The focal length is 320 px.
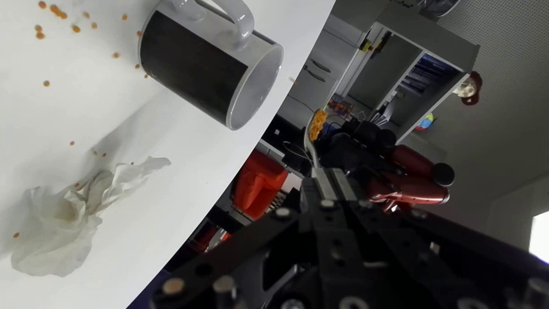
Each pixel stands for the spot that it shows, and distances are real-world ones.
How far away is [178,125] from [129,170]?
0.116m

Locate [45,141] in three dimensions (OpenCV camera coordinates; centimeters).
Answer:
(-17.3, -1.0, 23.4)

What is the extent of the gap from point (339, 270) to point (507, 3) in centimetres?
276.4

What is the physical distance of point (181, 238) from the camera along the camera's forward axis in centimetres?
78.9

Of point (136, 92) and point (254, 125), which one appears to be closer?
point (136, 92)

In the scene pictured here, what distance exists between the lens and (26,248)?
0.903 feet

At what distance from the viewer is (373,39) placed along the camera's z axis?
232.8 cm

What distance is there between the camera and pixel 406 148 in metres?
1.871

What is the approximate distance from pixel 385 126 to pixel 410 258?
3105 millimetres

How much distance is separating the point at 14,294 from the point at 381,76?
2.771 metres

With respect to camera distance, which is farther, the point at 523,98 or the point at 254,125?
the point at 523,98

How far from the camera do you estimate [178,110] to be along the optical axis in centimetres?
39.1

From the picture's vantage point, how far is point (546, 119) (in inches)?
97.42

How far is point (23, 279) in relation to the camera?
1.019ft

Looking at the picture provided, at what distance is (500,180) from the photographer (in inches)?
116.50

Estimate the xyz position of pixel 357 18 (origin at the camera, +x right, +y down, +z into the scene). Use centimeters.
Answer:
(57.9, -94.7, 219.9)

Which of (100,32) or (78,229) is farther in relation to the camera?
(78,229)
